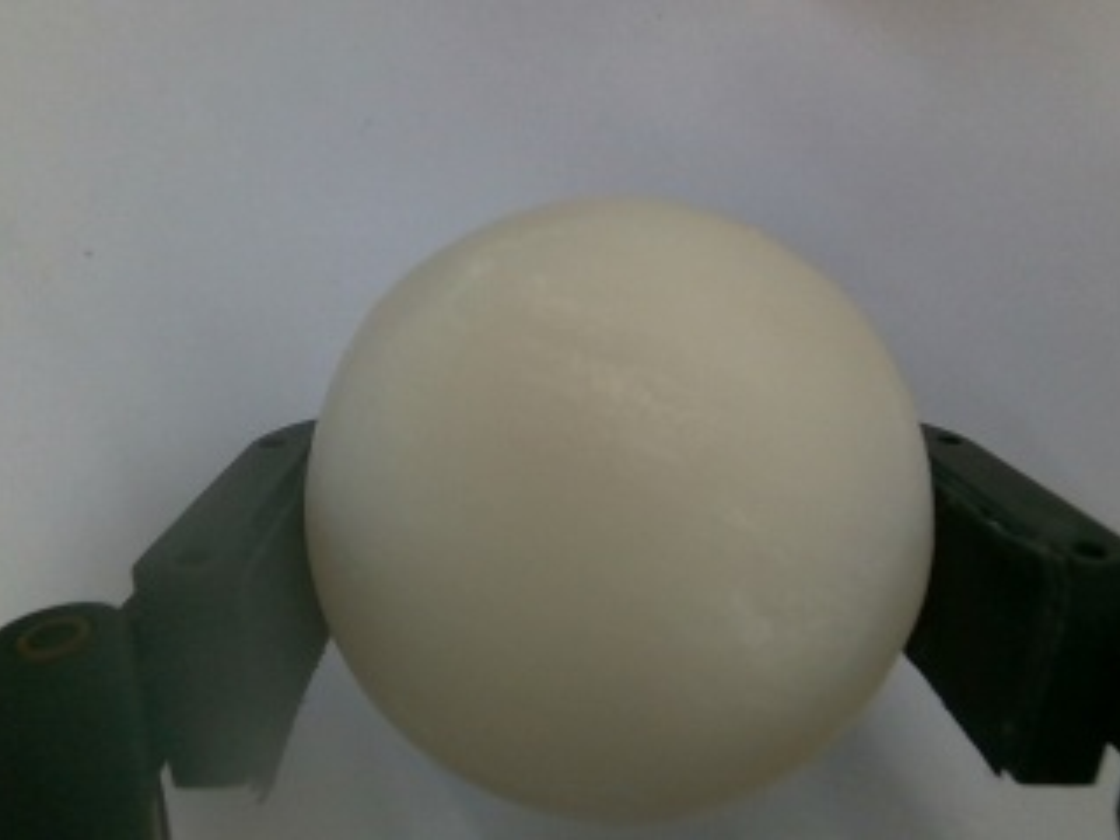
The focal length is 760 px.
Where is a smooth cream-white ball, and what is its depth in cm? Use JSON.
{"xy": [621, 491], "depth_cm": 6.7}
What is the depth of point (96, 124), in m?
0.164
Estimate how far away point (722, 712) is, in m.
0.068
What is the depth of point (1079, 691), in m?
0.068
